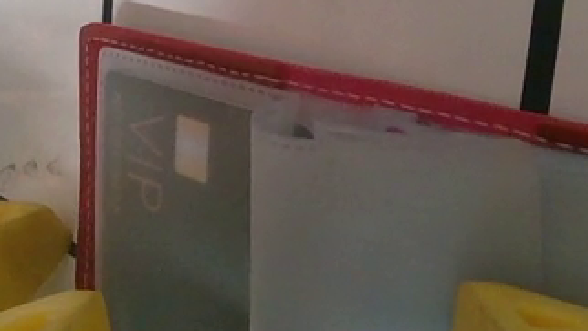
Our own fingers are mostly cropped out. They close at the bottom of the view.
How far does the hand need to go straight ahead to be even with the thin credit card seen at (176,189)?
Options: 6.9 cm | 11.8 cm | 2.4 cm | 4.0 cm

4.0 cm

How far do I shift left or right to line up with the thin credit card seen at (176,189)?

left 1.8 cm

